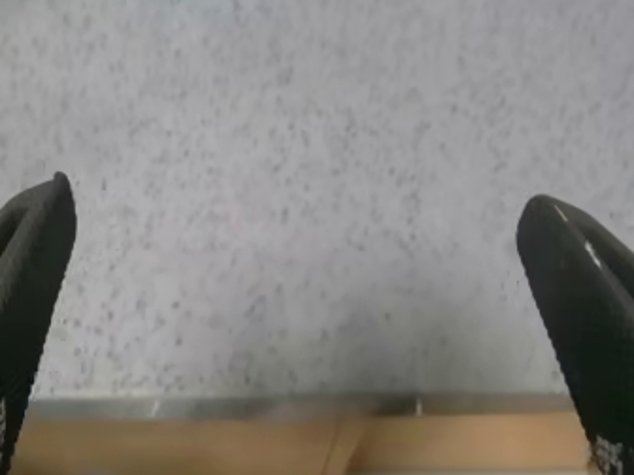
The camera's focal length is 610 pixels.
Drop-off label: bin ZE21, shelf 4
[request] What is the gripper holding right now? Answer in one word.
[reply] Nothing
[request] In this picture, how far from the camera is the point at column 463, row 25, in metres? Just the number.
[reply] 0.384
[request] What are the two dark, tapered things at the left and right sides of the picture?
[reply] The gripper's fingers
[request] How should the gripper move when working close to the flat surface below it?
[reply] Lower it slowly and stop at light contact so the fingertips don't scrape or press hard on the surface.
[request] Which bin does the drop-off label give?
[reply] Bin ZE21
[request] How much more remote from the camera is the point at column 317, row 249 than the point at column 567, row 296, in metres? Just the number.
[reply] 0.193
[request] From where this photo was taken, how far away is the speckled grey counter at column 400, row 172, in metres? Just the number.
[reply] 0.328
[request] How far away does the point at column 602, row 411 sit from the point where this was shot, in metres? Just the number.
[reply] 0.099
